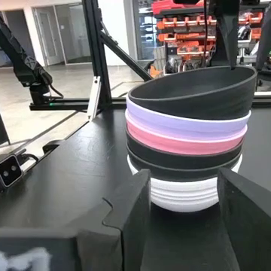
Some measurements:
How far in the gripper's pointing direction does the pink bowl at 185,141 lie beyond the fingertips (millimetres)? approximately 130 mm
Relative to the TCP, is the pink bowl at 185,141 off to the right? yes
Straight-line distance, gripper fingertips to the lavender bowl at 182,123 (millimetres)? approximately 129 mm
